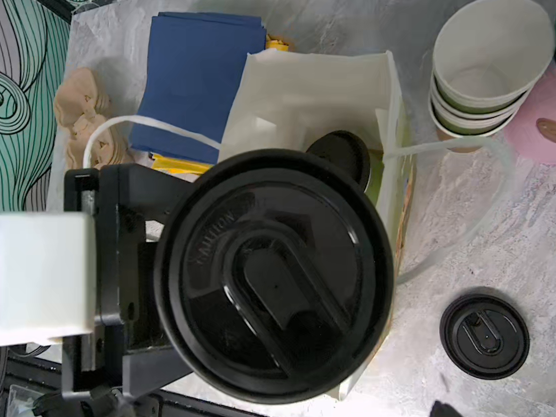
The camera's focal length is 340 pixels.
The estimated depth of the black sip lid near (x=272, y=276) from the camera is 11.4 cm.
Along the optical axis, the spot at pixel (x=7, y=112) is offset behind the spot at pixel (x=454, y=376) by 32.7 cm.
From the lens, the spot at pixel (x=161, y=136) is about 55.7 cm away.
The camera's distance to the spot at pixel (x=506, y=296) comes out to 39.5 cm.
